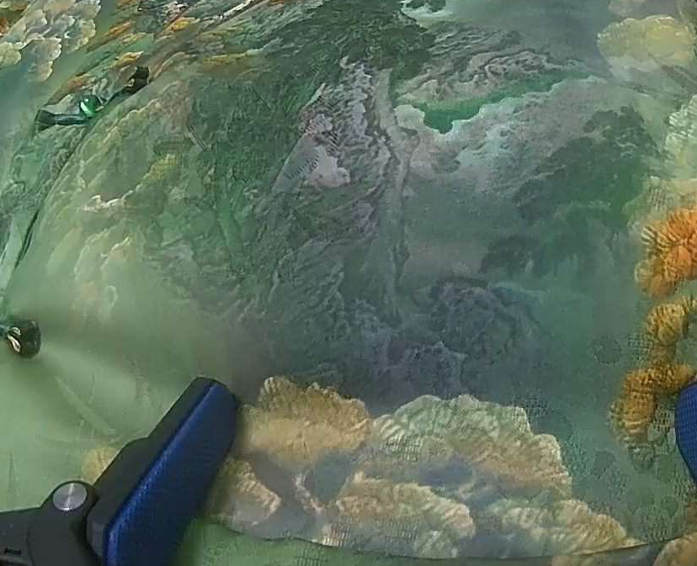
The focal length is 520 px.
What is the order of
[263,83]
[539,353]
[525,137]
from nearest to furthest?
1. [539,353]
2. [525,137]
3. [263,83]

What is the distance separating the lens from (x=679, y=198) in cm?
8.8

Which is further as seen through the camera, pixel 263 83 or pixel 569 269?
pixel 263 83

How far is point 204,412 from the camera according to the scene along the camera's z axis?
0.297ft

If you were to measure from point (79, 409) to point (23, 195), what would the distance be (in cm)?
11.3

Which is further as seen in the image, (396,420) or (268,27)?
(268,27)

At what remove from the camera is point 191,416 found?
8.8 cm

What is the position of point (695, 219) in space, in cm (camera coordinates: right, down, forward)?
(6.8, -1.2, 8.5)

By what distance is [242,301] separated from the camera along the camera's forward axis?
105 millimetres

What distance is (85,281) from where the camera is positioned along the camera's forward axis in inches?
4.98

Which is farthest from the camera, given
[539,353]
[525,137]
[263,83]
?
[263,83]

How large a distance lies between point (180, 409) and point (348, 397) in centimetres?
3.1

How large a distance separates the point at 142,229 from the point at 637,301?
117 mm

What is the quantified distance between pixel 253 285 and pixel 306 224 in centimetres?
1.7

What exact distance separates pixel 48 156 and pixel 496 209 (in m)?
0.178

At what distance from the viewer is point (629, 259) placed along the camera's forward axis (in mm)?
85

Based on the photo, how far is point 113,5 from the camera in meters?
0.257

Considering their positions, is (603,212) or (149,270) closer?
(603,212)

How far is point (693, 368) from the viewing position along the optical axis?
76mm

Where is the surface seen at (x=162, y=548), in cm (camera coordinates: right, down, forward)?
(-3.3, 4.4, 7.4)

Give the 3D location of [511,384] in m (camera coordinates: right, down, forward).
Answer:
(0.027, 0.017, 0.083)

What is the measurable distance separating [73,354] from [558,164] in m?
0.121

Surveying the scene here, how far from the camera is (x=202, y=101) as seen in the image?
0.152m
